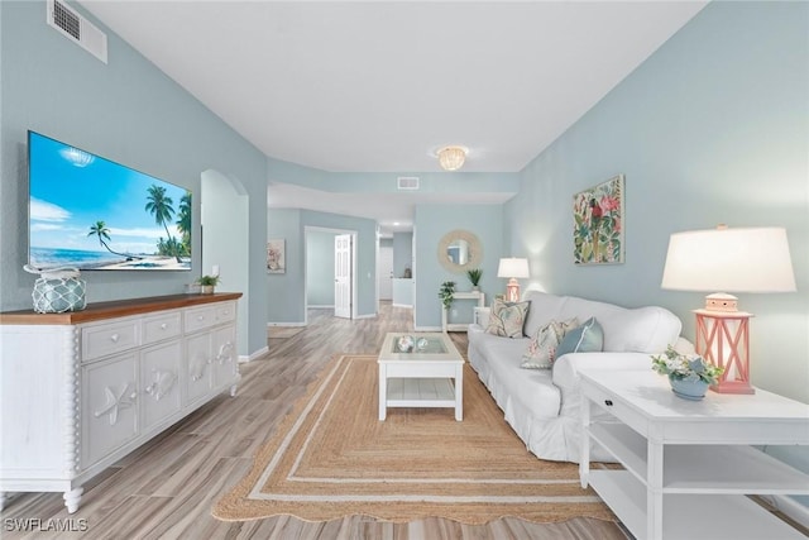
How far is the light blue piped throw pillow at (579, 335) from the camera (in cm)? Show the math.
Endpoints: (557, 347), (604, 340)
Physical size ≈ 31.3 cm
Apparent size = √((604 − 557)² + (347 − 340)²) = 48 px
Focal length ≈ 330 px
Depth = focal length × physical size / apparent size = 330 × 31.3 / 48 = 215.2 cm
